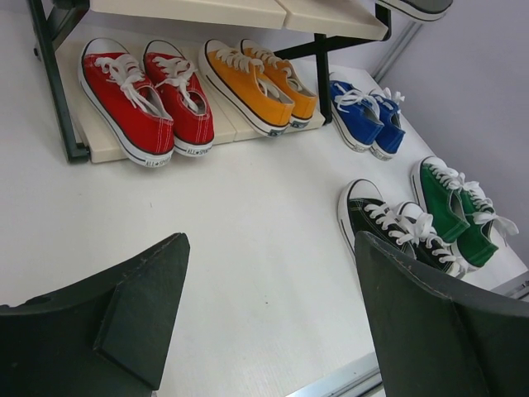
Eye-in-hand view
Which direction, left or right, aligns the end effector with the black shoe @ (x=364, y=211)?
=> Right.
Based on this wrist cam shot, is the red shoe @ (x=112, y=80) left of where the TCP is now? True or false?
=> True.
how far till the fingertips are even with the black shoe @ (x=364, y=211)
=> ~10in.
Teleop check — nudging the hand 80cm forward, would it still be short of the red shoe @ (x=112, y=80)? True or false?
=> False.
